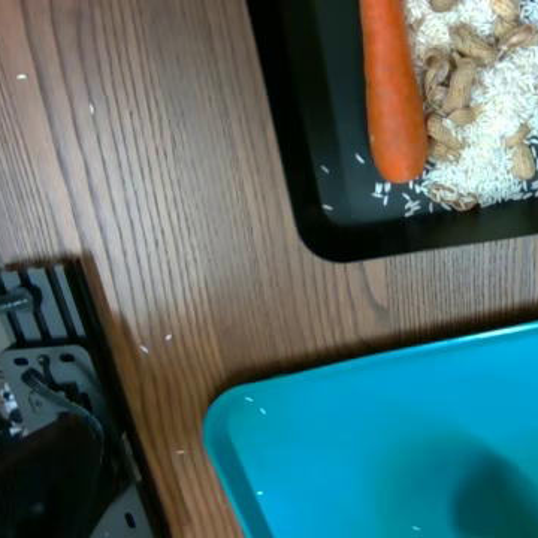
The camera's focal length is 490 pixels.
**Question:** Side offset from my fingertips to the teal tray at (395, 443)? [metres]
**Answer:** right 0.049

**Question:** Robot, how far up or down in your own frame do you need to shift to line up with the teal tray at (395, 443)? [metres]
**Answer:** down 0.196

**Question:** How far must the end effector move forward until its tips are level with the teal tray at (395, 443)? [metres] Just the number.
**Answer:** 0.190

